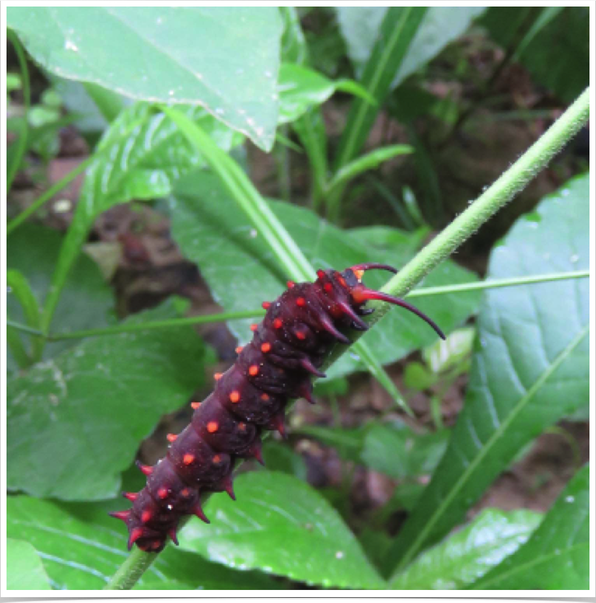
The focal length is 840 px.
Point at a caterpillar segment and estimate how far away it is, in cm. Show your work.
Pixel: (251, 398)
Edge pixels: (129, 547), (371, 263)
Apparent span = √((371 − 129)² + (547 − 263)²) = 373 px
Real span ≈ 4.7 cm
Depth = focal length × real span ÷ apparent span = 840 × 4.7 ÷ 373 = 10.6 cm
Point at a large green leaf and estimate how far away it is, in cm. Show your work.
Pixel: (514, 364)
Edge pixels: (404, 562), (586, 175)
Apparent span = √((586 − 404)² + (562 − 175)²) = 428 px
Real span ≈ 7.8 cm
Depth = focal length × real span ÷ apparent span = 840 × 7.8 ÷ 428 = 15.3 cm
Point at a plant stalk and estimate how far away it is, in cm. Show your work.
Pixel: (441, 252)
Edge pixels: (109, 588), (585, 92)
Apparent span = √((585 − 109)² + (588 − 92)²) = 687 px
Real span ≈ 7.3 cm
Depth = focal length × real span ÷ apparent span = 840 × 7.3 ÷ 687 = 8.9 cm
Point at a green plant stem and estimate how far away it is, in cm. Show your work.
Pixel: (260, 313)
Edge pixels: (10, 325), (588, 274)
Apparent span = √((588 − 10)² + (325 − 274)²) = 580 px
Real span ≈ 9.1 cm
Depth = focal length × real span ÷ apparent span = 840 × 9.1 ÷ 580 = 13.2 cm
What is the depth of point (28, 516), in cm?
12.5
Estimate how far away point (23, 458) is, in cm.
13.8
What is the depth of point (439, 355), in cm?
18.9
